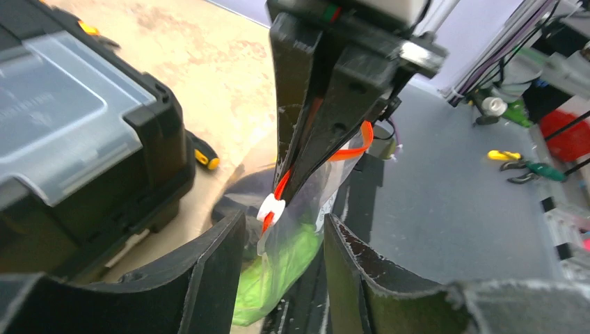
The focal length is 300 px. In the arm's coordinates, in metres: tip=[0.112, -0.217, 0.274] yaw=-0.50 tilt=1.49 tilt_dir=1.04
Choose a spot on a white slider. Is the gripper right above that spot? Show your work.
White slider: pixel (271, 207)
Going straight down, the gripper lands at: (227, 318)
Error right in the image ≈ 0.000 m
Error up in the image ≈ 0.023 m
Image right, in the arm's axes = (cos(yaw), sin(yaw)) = (cos(-0.50), sin(-0.50)) = (0.878, -0.479)
Image up, in the arm's axes = (-sin(yaw), cos(yaw)) = (0.479, 0.878)
Move = error right × image right + error up × image up = 0.000 × (0.878, -0.479) + 0.023 × (0.479, 0.878) = (0.011, 0.020) m
Target = tip + move = (0.112, -0.217) + (0.011, 0.020) = (0.123, -0.197) m
Length of the move = √(0.011² + 0.020²) = 0.023 m
Lined up (within 0.02 m)? 0.023 ≥ 0.02, so no
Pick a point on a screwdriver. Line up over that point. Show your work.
Screwdriver: pixel (204, 154)
Going straight down, the gripper lands at: (227, 318)
Error right in the image ≈ -0.066 m
Error up in the image ≈ 0.209 m
Image right, in the arm's axes = (cos(yaw), sin(yaw)) = (cos(-0.50), sin(-0.50)) = (0.878, -0.479)
Image up, in the arm's axes = (-sin(yaw), cos(yaw)) = (0.479, 0.878)
Move = error right × image right + error up × image up = -0.066 × (0.878, -0.479) + 0.209 × (0.479, 0.878) = (0.042, 0.215) m
Target = tip + move = (0.112, -0.217) + (0.042, 0.215) = (0.154, -0.002) m
Length of the move = √(0.042² + 0.215²) = 0.219 m
Lined up before moving (within 0.02 m)? 0.219 ≥ 0.02, so no
